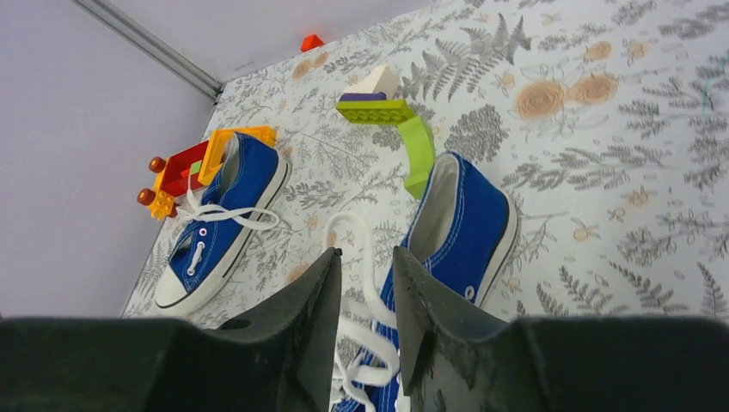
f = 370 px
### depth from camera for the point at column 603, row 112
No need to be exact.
28 cm.

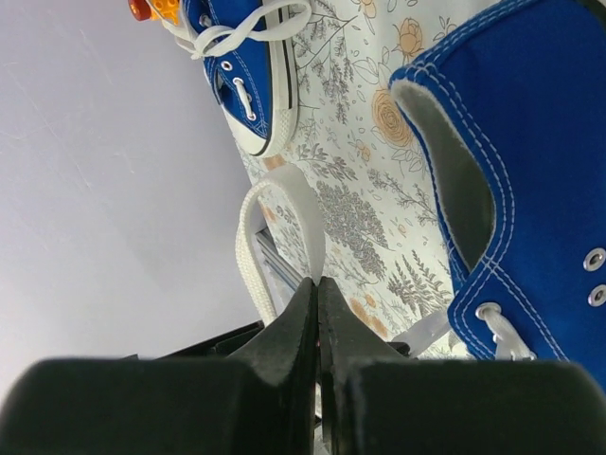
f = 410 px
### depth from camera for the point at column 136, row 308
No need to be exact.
76 cm.

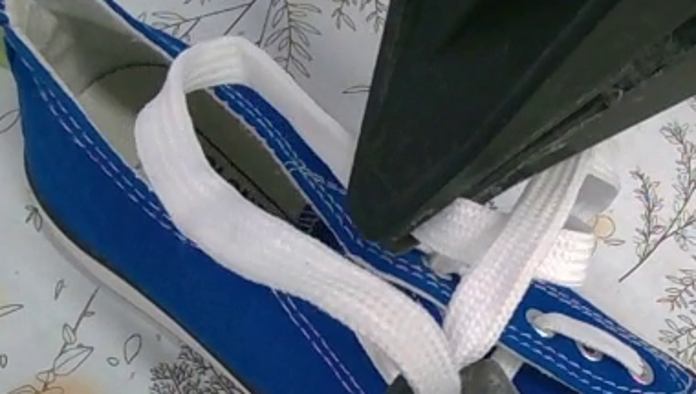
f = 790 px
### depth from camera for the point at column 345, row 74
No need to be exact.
28 cm.

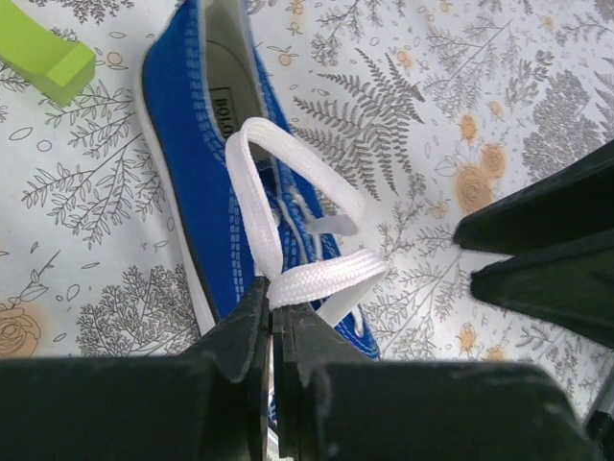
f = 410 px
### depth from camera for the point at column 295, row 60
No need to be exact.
28 cm.

